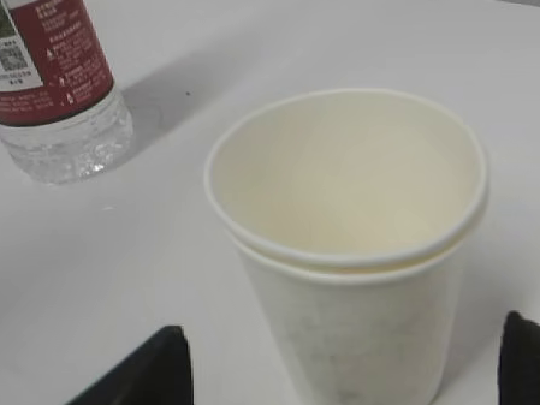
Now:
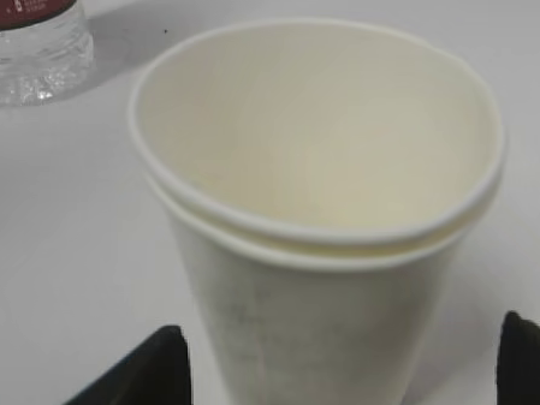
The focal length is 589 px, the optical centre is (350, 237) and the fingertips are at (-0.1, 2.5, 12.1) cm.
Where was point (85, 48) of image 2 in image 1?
[126, 122]
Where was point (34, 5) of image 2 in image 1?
[82, 96]
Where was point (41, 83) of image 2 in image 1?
[93, 158]
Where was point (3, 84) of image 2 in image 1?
[62, 164]
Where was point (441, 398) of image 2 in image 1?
[474, 371]
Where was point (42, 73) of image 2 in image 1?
[93, 150]
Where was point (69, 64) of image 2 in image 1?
[115, 138]
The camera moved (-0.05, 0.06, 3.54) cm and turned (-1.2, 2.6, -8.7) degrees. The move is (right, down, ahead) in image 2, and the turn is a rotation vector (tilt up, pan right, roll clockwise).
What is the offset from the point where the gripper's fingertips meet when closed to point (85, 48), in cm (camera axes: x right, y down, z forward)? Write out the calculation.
Match in image 1: (126, 122)
Lens distortion: small
With the camera's turn undone = (126, 122) rotated by (1.2, -2.6, 8.7) degrees = (115, 72)
Disparity in x = 115 - 85 = 30 px
Pixels from centre = 115 - 350 = -235 px
Depth = (focal length × move right - pixels from centre × move ahead) / disparity = (589 × (-0.05) - (-235) × 3.54) / 30 = (-29.45 - (-831.9)) / 30 = 802.45 / 30 = 26.7 cm
Right of the camera = (x - centre x) × depth / focal length = (85 - 350) × 26.7 / 589 = -12.0 cm
Down from the camera = (y - centre y) × depth / focal length = (48 - 237) × 26.7 / 589 = -8.6 cm
Offset = (right, down, depth) - fingertips = (-12.0, -8.6, 26.7) - (-0.1, 2.5, 12.1) = (-11.9, -11.1, 14.6) cm
Between the fingers? no
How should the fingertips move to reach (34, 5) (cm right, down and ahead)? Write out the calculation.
Match in image 1: (82, 96)
Lens distortion: small
With the camera's turn undone = (82, 96) rotated by (1.2, -2.6, 8.7) degrees = (74, 38)
Disparity in x = 74 - 34 = 40 px
Pixels from centre = 74 - 350 = -276 px
Depth = (focal length × move right - pixels from centre × move ahead) / disparity = (589 × (-0.05) - (-276) × 3.54) / 40 = (-29.45 - (-977.04)) / 40 = 947.59 / 40 = 23.7 cm
Right of the camera = (x - centre x) × depth / focal length = (34 - 350) × 23.7 / 589 = -12.7 cm
Down from the camera = (y - centre y) × depth / focal length = (5 - 237) × 23.7 / 589 = -9.3 cm
Offset = (right, down, depth) - fingertips = (-12.7, -9.3, 23.7) - (-0.1, 2.5, 12.1) = (-12.6, -11.8, 11.6) cm
Between the fingers? no
